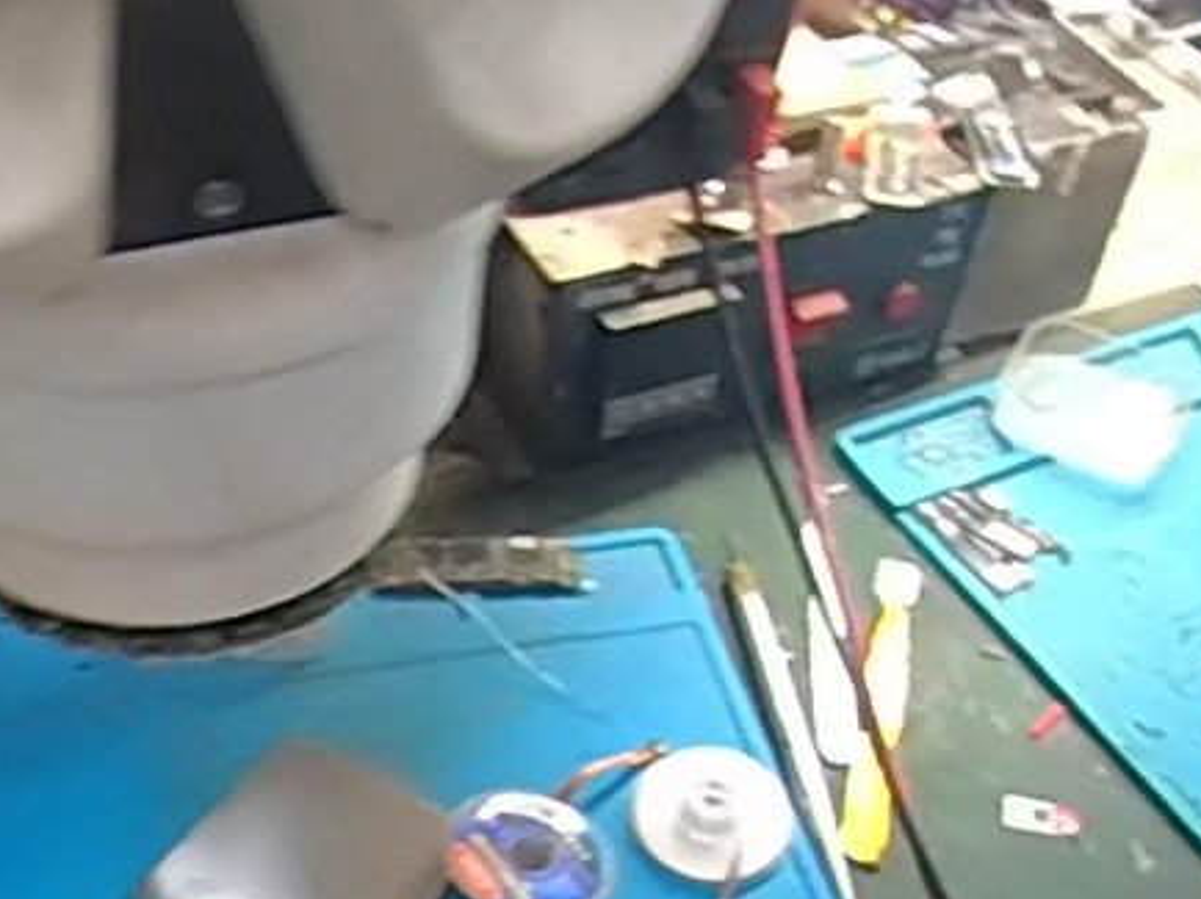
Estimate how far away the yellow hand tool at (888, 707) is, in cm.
47.4
